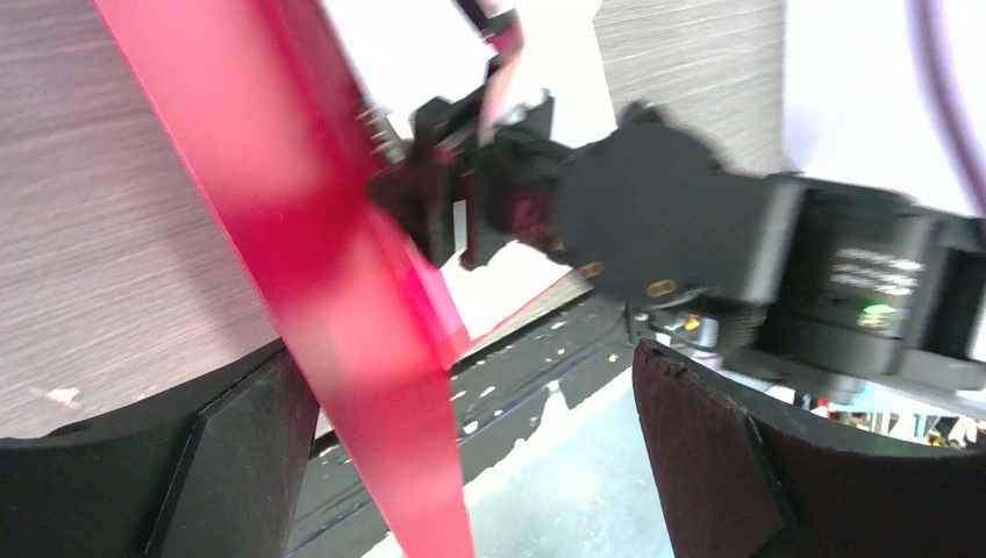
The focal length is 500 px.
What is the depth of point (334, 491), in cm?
37.0
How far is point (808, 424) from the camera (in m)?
0.080
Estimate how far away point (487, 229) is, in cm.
25.9
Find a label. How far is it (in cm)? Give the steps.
Position in the image: (874, 276)
Endpoints: (869, 300), (882, 247)
Apparent size = √((882 - 869)² + (300 - 247)²) = 55 px
Physical size ≈ 1.9 cm
Depth = focal length × physical size / apparent size = 500 × 1.9 / 55 = 17.3 cm
